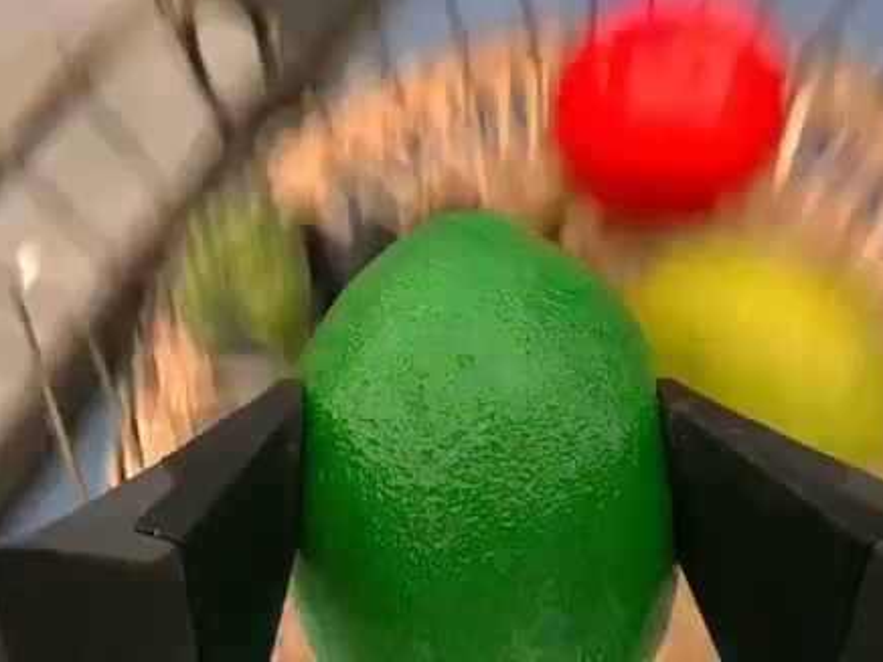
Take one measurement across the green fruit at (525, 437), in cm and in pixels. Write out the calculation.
Physical size ≈ 5.1 cm
Edges: (306, 437), (661, 437)
Size in the image = 661 - 306 = 355 px
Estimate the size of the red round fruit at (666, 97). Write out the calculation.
Physical size ≈ 7.5 cm
Edges: (619, 10), (721, 199)
Size in the image = √((721 - 619)² + (199 - 10)²) = 215 px
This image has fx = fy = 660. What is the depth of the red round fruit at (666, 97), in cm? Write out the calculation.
Depth = focal length × physical size / size in the image = 660 × 7.5 / 215 = 23.0 cm
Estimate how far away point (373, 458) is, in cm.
8.7
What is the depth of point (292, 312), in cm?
27.6
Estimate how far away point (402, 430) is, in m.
0.087
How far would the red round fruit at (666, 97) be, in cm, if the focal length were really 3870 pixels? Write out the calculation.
Depth = focal length × physical size / size in the image = 3870 × 7.5 / 215 = 135.0 cm
